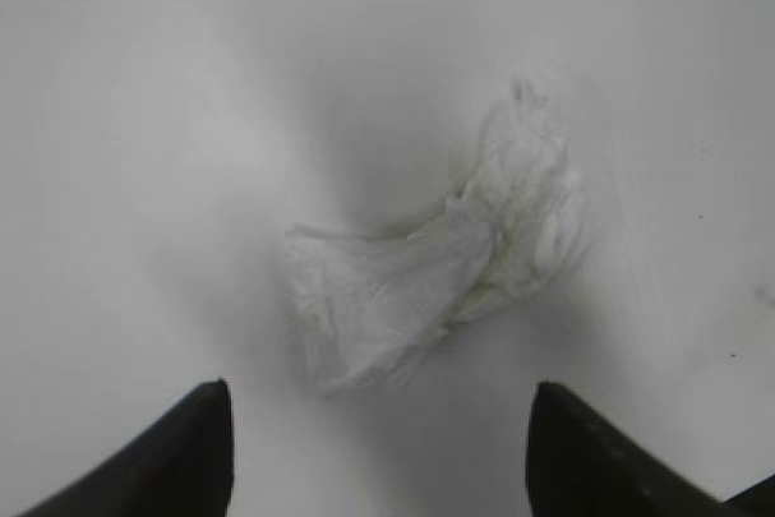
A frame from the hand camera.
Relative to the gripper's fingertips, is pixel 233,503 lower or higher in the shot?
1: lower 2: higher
1: lower
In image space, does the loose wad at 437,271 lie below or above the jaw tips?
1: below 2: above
2: above
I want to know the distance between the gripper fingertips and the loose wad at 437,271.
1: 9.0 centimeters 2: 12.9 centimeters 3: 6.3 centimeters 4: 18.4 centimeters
1: 9.0 centimeters
